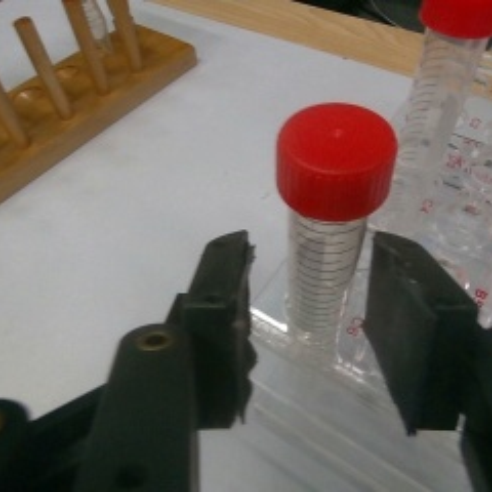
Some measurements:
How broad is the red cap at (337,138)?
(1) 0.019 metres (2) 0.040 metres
1

